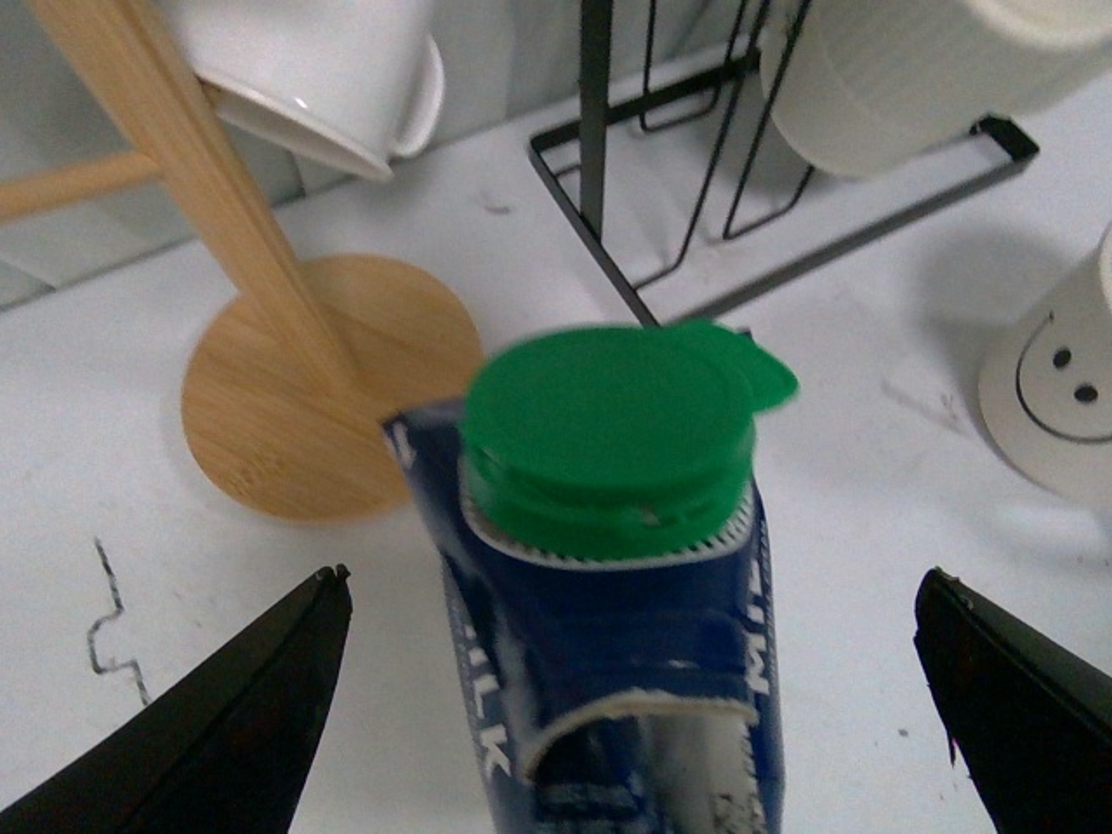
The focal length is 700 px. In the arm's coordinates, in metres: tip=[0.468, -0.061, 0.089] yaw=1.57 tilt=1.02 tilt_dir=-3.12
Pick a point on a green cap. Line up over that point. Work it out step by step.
Green cap: at (610, 435)
Spot straight below the gripper: (616, 574)
Error right in the image ≈ -0.003 m
Error up in the image ≈ 0.002 m
Image right, in the arm's axes = (cos(yaw), sin(yaw)) = (cos(1.57), sin(1.57)) = (0.001, 1.000)
Image up, in the arm's axes = (-sin(yaw), cos(yaw)) = (-1.000, 0.001)
Move = error right × image right + error up × image up = -0.003 × (0.001, 1.000) + 0.002 × (-1.000, 0.001) = (-0.002, -0.003) m
New position = tip + move = (0.468, -0.061) + (-0.002, -0.003) = (0.466, -0.064) m
Length of the move = √((-0.002)² + (-0.003)²) = 0.004 m
Lined up already (within 0.02 m)? 0.004 < 0.02, so yes
